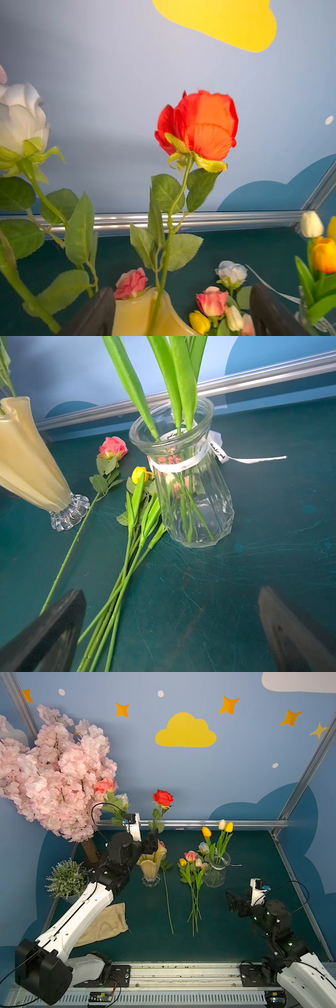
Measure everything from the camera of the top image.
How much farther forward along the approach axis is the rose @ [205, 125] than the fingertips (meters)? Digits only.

0.088

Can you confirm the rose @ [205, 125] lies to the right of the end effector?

Yes.

